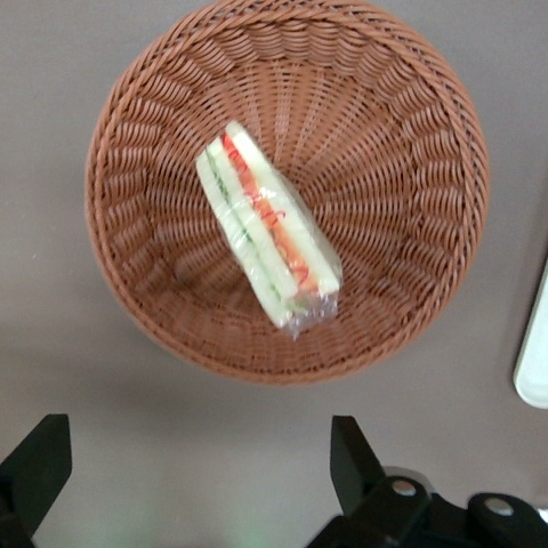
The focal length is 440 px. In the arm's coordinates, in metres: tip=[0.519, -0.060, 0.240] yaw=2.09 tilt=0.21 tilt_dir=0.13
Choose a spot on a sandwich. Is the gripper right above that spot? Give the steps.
Sandwich: pixel (267, 234)
Where the gripper would land: (244, 240)
Offset right in the image: about 0.021 m
Offset up in the image: about 0.033 m
Image right, in the arm's axes = (cos(yaw), sin(yaw)) = (cos(2.09), sin(2.09)) = (-0.496, 0.868)
Image up, in the arm's axes = (-sin(yaw), cos(yaw)) = (-0.868, -0.496)
Move = offset right * image right + offset up * image up = 0.021 * (-0.496, 0.868) + 0.033 * (-0.868, -0.496) = (-0.039, 0.002) m
Goal = tip + move = (0.519, -0.060) + (-0.039, 0.002) = (0.480, -0.058) m
Distance to move = sqrt((-0.039)^2 + 0.002^2) = 0.039 m
Lined up (within 0.02 m)? 0.039 >= 0.02, so no
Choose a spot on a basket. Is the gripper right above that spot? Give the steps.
Basket: pixel (417, 171)
Where the gripper would land: (244, 240)
Offset right in the image: about 0.136 m
Offset up in the image: about 0.063 m
Image right, in the arm's axes = (cos(yaw), sin(yaw)) = (cos(2.09), sin(2.09)) = (-0.496, 0.868)
Image up, in the arm's axes = (-sin(yaw), cos(yaw)) = (-0.868, -0.496)
Move = offset right * image right + offset up * image up = 0.136 * (-0.496, 0.868) + 0.063 * (-0.868, -0.496) = (-0.122, 0.087) m
Goal = tip + move = (0.519, -0.060) + (-0.122, 0.087) = (0.397, 0.027) m
Distance to move = sqrt((-0.122)^2 + 0.087^2) = 0.150 m
Lined up (within 0.02 m)? 0.150 >= 0.02, so no
